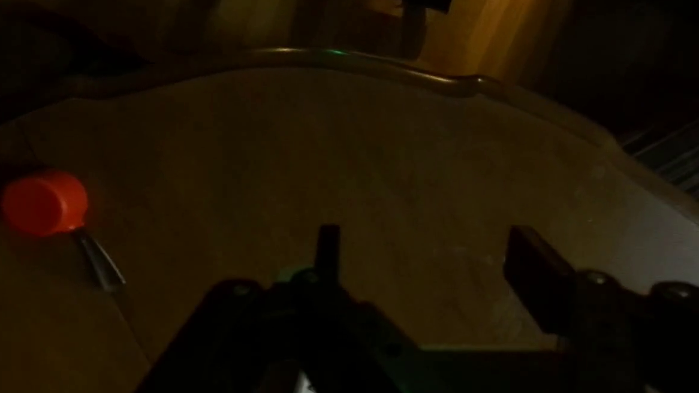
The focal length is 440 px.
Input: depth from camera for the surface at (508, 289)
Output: Approximately 41.8 centimetres
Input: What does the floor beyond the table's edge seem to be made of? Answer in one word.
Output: Wood
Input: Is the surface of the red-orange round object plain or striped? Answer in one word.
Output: Plain
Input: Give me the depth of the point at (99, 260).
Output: Approximately 39.3 centimetres
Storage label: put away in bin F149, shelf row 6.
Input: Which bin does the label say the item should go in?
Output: The label says it should go in bin F149.
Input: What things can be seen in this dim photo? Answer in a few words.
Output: Red-orange cup-like object, tabletop, dark gripper, floor
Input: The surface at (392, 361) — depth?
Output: Approximately 8.2 centimetres
